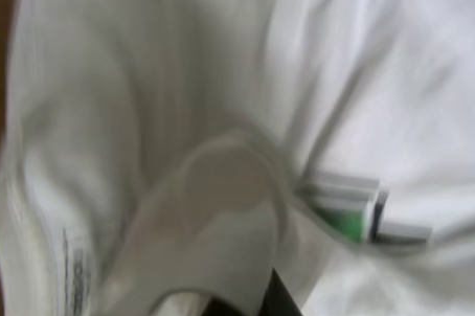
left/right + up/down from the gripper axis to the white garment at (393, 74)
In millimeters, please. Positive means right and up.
(85, 33)
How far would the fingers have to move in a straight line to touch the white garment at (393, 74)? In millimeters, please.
153
